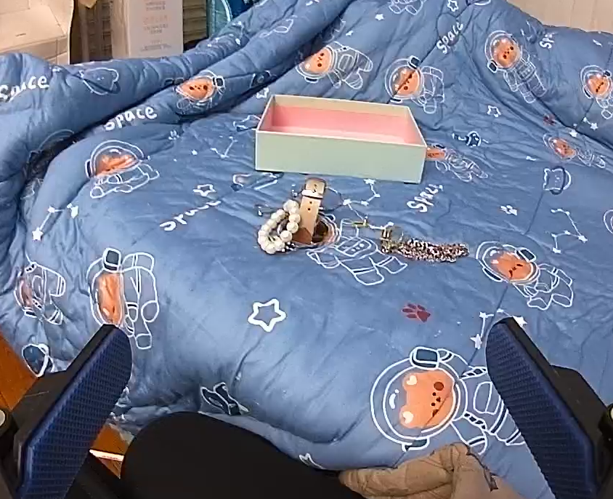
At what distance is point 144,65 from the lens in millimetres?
546

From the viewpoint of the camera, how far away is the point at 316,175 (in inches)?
20.05

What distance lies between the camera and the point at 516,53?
0.648m

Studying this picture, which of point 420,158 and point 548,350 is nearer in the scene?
point 548,350

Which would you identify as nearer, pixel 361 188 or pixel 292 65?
pixel 361 188

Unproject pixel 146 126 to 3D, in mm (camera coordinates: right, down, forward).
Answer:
(-207, -154, 531)

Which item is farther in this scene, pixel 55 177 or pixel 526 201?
pixel 526 201

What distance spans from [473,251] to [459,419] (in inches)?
7.89

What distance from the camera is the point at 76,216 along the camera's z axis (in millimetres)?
409

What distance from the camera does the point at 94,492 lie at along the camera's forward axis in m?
0.247

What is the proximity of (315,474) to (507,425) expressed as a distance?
0.126m

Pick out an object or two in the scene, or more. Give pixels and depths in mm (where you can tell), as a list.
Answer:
- pale strap [313,207]: 380 mm
- pearl bracelet [279,225]
- sparkly chain [424,247]
- blue quilt [566,173]: 534 mm

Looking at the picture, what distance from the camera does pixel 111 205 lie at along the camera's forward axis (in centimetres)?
40.5

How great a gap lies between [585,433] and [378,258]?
1.052ft

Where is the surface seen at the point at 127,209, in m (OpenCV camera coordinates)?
(-0.171, -0.035, 0.400)

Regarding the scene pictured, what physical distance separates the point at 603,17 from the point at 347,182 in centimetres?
134.9

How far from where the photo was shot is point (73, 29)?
1189mm

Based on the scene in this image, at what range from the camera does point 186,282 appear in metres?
0.339
